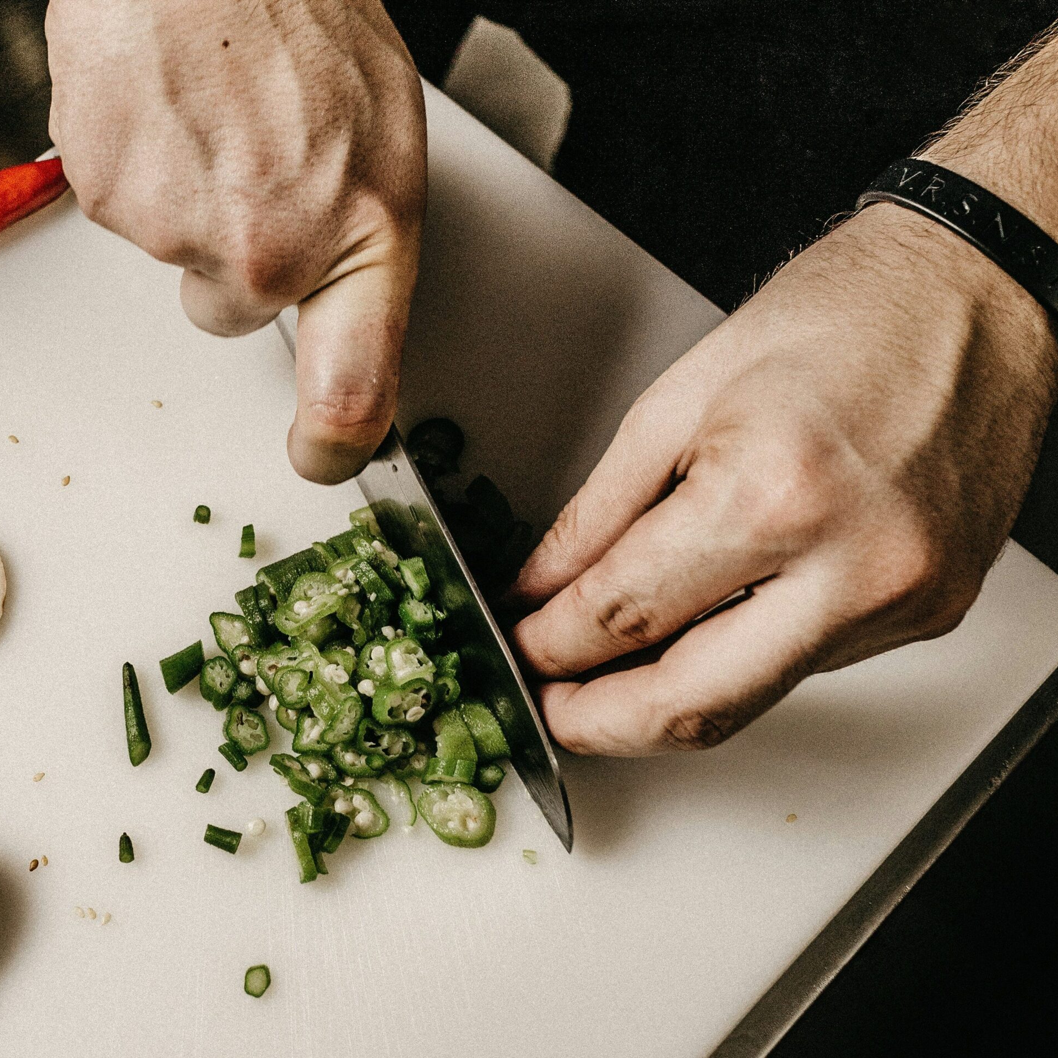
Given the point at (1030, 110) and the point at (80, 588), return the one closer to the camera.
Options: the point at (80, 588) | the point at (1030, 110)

the point at (1030, 110)

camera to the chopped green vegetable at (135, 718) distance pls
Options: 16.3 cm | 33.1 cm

33.1 cm

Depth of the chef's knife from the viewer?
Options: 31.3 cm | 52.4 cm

31.3 cm

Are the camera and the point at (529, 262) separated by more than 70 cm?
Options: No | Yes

No

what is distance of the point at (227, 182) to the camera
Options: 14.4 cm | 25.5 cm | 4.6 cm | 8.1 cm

25.5 cm

